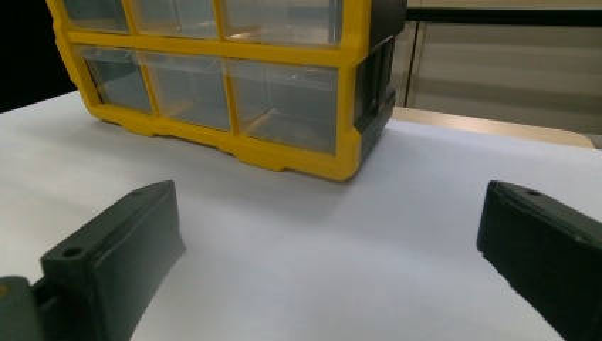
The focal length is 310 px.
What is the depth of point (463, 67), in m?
1.37
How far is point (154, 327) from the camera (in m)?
0.17
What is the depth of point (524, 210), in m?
0.07
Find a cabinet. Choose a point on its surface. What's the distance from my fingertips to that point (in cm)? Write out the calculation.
Where the fingertips would meet: pixel (324, 188), depth ≈ 11.2 cm
Cabinet: pixel (227, 78), depth ≈ 29.8 cm
Forward = object depth - fingertip depth = 29.8 - 11.2 = 18.6 cm
Right of the fingertips ≈ -7.9 cm
Down from the fingertips ≈ -9.5 cm
Straight-line distance = sqrt(forward^2 + right^2 + down^2) = sqrt(18.6^2 + (-7.9)^2 + (-9.5)^2) = 22.3 cm
